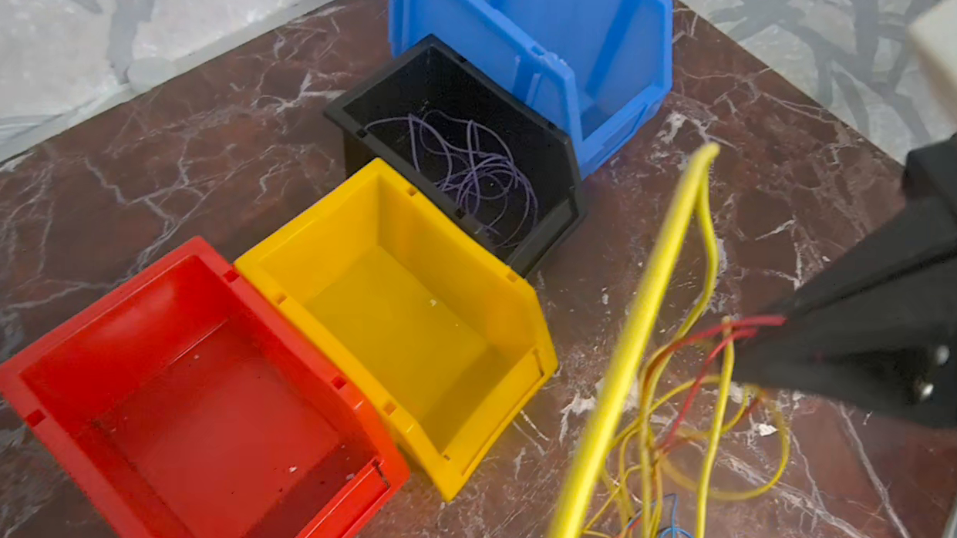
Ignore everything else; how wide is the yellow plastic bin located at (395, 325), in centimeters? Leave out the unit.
11.8
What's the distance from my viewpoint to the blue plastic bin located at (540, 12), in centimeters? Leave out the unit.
52.6
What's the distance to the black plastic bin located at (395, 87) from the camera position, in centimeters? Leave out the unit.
40.9
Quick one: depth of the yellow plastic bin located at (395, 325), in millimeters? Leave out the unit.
392
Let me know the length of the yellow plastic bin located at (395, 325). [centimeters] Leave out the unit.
18.1
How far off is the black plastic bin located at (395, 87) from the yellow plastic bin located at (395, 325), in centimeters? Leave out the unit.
17.7
